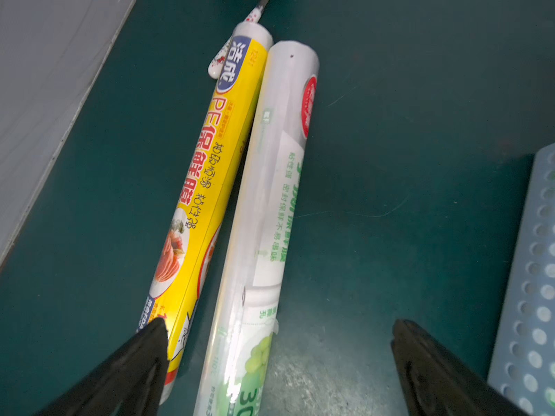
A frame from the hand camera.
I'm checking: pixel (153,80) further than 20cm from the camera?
yes
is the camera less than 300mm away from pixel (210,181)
yes
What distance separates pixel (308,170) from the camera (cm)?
21.8cm
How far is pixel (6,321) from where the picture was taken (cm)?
23.4cm
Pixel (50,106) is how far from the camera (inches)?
10.1in
